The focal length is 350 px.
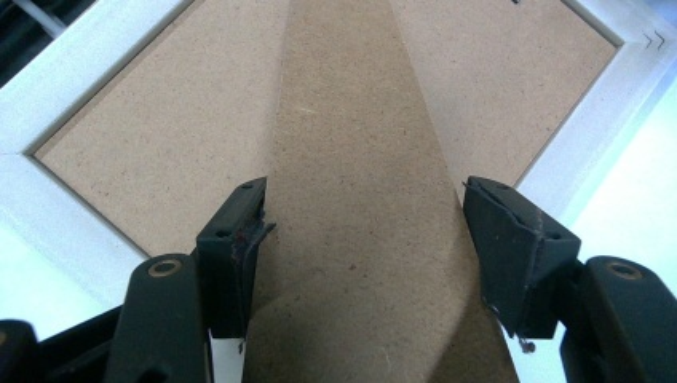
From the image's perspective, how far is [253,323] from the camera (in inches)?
3.02

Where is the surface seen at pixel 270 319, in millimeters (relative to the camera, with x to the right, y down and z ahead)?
(-15, 29, 77)

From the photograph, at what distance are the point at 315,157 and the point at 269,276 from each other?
3.4 centimetres

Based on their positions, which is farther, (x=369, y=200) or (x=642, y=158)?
(x=642, y=158)

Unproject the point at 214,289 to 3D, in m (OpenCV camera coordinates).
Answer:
(-0.025, 0.020, 0.071)

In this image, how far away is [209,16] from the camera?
0.536 ft

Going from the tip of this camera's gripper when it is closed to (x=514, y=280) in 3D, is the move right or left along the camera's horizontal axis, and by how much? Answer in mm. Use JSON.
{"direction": "right", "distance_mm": 28}

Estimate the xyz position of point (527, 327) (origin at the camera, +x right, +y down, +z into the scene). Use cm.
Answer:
(4.0, 2.9, 7.3)

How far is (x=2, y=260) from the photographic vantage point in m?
0.147

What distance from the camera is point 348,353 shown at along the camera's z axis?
0.247 ft

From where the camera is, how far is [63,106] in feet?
0.511

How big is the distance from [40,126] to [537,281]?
19.8cm

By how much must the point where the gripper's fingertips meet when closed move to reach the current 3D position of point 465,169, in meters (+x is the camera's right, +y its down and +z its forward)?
(0.046, -0.017, 0.038)

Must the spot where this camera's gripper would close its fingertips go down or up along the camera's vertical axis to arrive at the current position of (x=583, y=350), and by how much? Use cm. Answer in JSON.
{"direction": "down", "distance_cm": 2.2}

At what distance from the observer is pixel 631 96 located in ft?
0.572

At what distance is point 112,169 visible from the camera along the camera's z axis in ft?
0.422

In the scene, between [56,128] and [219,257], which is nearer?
[219,257]

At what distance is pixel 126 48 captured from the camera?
16.4 cm

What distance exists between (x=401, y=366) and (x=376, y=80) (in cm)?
8.0

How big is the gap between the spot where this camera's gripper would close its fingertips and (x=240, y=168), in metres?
0.055

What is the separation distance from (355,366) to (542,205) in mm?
133

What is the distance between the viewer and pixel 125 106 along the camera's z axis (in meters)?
0.141

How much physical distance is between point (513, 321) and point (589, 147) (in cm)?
13.8
